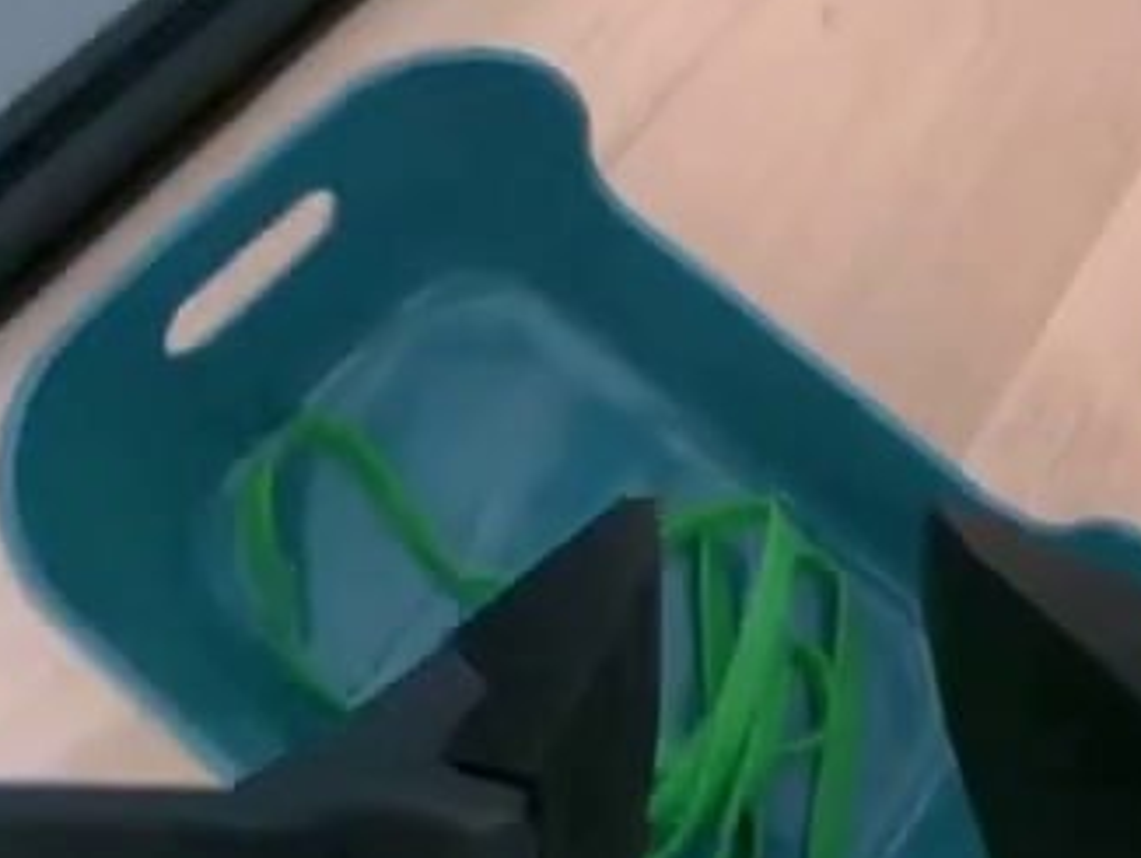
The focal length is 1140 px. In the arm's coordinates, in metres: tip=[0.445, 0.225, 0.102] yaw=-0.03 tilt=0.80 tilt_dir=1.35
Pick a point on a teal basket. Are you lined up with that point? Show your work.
Teal basket: pixel (491, 323)
Spot straight below the gripper: (646, 716)
Offset right in the picture ≈ -0.032 m
Offset up in the picture ≈ 0.068 m
Picture right, in the arm's axes = (cos(yaw), sin(yaw)) = (cos(-0.03), sin(-0.03)) = (1.000, -0.030)
Picture up, in the arm's axes = (-sin(yaw), cos(yaw)) = (0.030, 1.000)
Move = offset right * picture right + offset up * picture up = -0.032 * (1.000, -0.030) + 0.068 * (0.030, 1.000) = (-0.030, 0.069) m
Goal = tip + move = (0.445, 0.225) + (-0.030, 0.069) = (0.415, 0.294) m
Distance to move = sqrt((-0.030)^2 + 0.069^2) = 0.075 m
Lined up (within 0.02 m)? 0.075 >= 0.02, so no
